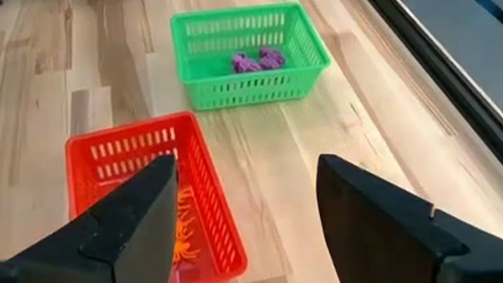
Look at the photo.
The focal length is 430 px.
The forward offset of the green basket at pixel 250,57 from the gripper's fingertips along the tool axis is 15.9 inches.
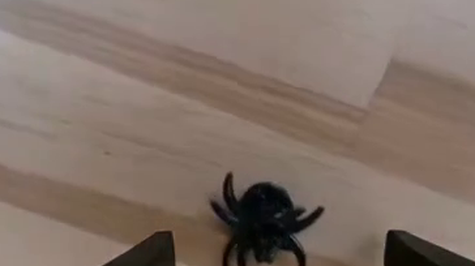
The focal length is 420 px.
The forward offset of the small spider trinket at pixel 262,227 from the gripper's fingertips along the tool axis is 0.2 inches.
